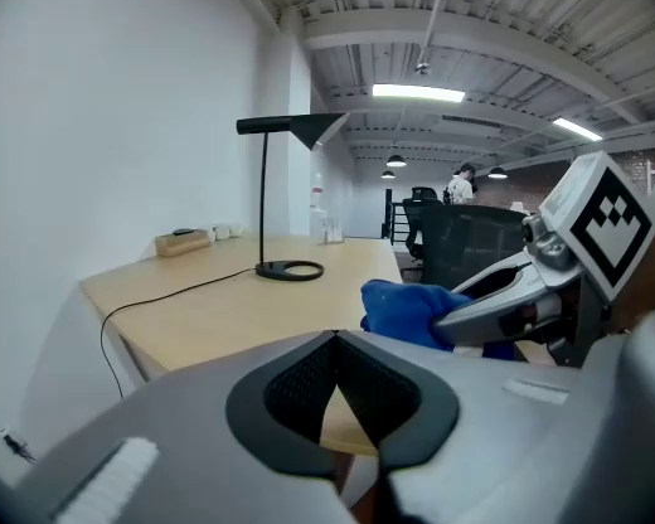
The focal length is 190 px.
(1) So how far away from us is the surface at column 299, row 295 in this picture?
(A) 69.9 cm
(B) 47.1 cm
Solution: B
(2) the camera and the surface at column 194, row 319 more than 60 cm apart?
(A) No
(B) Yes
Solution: A
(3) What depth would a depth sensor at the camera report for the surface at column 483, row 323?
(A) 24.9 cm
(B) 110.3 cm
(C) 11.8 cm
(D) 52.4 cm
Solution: C
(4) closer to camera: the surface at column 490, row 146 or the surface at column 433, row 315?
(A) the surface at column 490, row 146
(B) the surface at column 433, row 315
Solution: B
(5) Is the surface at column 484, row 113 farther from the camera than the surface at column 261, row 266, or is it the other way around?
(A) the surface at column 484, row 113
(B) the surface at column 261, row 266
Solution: A
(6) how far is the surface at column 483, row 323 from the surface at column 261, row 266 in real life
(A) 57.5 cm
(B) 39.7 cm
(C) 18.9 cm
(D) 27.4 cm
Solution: A
